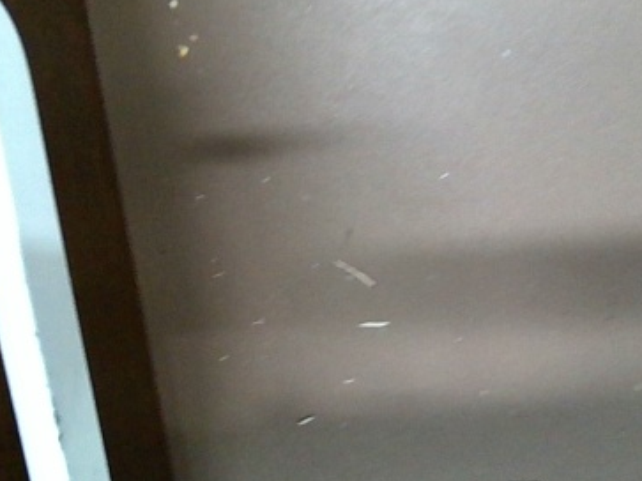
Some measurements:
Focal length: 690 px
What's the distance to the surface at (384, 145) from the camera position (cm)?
24.8 centimeters
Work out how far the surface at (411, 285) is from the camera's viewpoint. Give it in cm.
25.6 centimeters
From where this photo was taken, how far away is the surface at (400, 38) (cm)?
23.9 centimeters
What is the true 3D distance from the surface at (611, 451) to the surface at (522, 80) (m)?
0.142 meters
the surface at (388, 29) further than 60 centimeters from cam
no
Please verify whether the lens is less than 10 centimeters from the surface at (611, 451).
no
